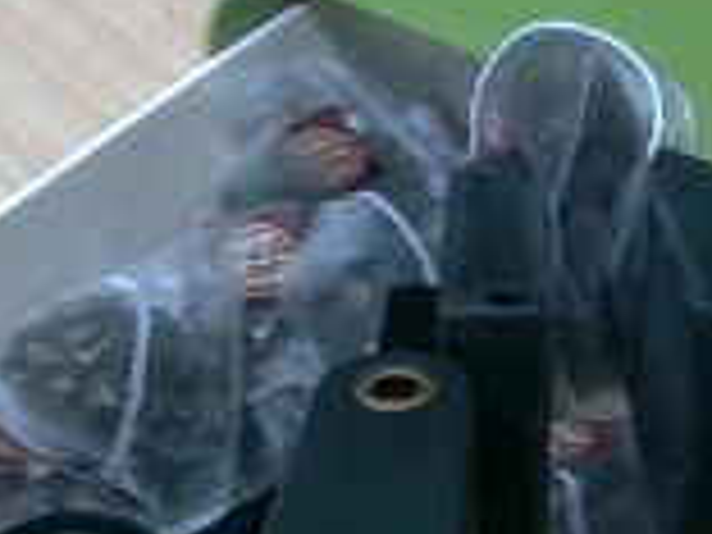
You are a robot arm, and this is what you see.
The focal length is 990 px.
<question>how far between point [540, 353] and point [508, 522]
Answer in centimeters.</question>
<answer>Approx. 1.5 centimeters</answer>
<question>how far between point [440, 107] and point [435, 15]
Answer in centimeters.</question>
<answer>Approx. 3.9 centimeters</answer>
<question>how far between point [682, 335] and point [604, 298]
Answer in centimeters.</question>
<answer>Approx. 2.4 centimeters</answer>
<question>Give me the range from the camera to point [540, 353]. Answer in centimeters.</question>
<answer>Approx. 7.7 centimeters</answer>
<question>Give me the depth of point [43, 207]. Answer in centimeters.</question>
<answer>Approx. 19.6 centimeters</answer>
<question>From this vantage point, how far off is point [440, 107]? Answer in centimeters.</question>
<answer>Approx. 23.3 centimeters</answer>
<question>For my depth test, please say which of point [435, 15] and point [604, 298] is the farther object.</question>
<answer>Point [435, 15]</answer>
